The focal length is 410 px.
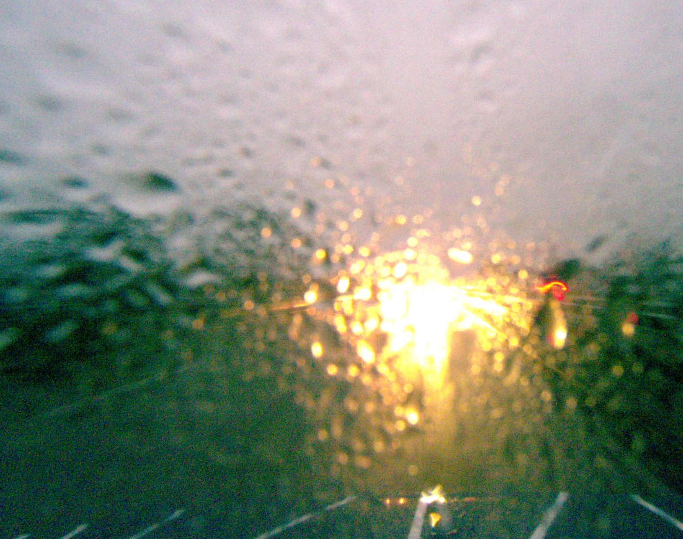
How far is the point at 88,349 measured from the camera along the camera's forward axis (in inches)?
481

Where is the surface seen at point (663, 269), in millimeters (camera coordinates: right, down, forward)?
(49784, -246, 54900)

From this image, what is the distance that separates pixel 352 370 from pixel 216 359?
405 centimetres

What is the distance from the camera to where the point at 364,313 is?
2503cm

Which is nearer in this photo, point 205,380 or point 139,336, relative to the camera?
point 205,380

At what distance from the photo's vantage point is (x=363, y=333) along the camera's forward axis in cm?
1428

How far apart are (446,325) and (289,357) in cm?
762

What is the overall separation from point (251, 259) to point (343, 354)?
37.1 m

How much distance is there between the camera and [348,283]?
69153 millimetres

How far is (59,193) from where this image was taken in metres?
20.7

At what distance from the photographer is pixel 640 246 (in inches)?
2381

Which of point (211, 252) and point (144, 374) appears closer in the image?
point (144, 374)

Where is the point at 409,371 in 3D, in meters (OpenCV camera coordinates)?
(1.32, 1.94, 7.55)

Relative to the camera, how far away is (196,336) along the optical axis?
649 inches

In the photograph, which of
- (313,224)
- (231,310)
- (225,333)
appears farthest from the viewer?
(313,224)

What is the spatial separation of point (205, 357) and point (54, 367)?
3224mm

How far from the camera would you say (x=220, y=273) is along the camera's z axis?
139ft

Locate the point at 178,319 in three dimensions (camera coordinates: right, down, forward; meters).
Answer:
(-5.58, 1.85, 16.11)

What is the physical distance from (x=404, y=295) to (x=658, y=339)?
121 feet

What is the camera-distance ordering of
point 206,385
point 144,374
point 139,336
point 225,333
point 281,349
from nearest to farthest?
point 206,385 → point 144,374 → point 281,349 → point 139,336 → point 225,333

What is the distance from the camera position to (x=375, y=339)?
12.7 m

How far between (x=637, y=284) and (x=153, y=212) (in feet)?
177
